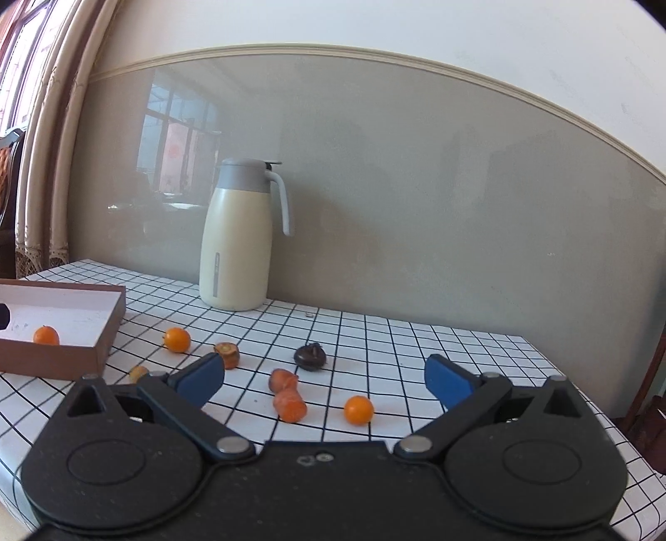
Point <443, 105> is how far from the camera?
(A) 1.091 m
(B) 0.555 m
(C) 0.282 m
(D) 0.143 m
(B)
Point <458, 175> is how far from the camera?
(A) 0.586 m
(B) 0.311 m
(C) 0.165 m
(A)
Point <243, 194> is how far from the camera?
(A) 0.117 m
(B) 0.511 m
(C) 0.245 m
(B)
